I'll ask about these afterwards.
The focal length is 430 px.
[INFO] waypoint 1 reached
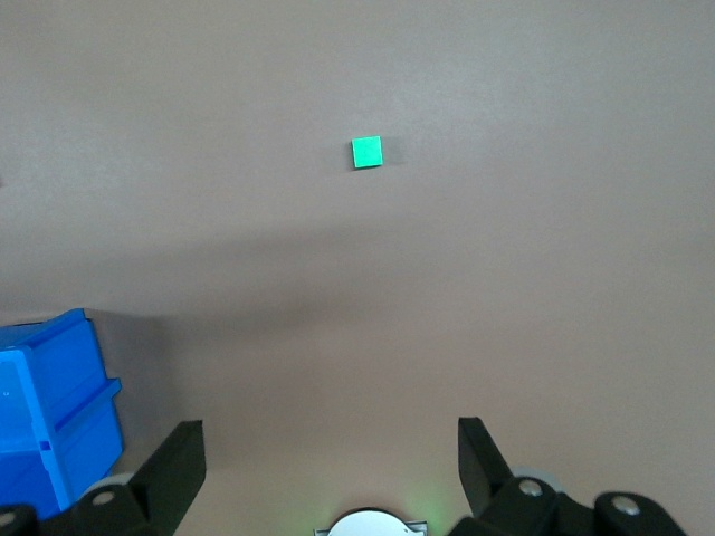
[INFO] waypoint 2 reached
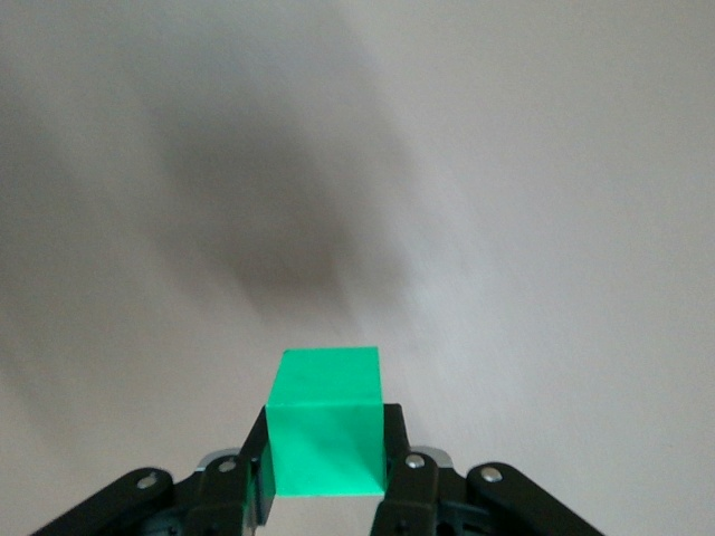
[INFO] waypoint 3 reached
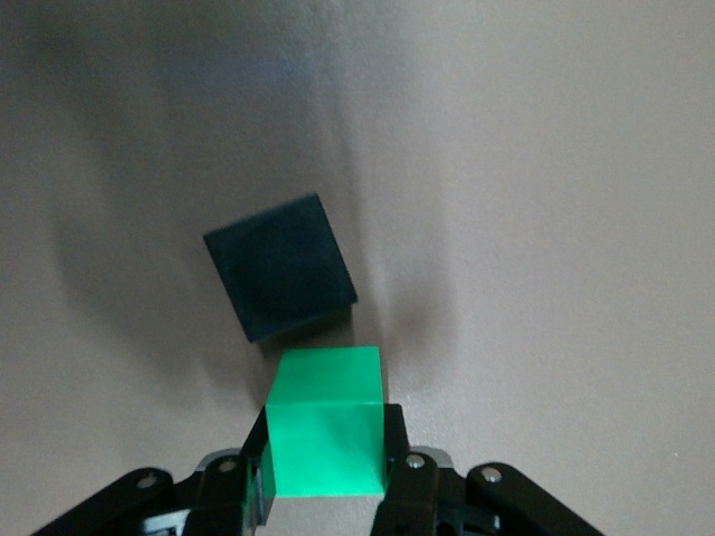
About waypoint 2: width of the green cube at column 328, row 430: 3 centimetres
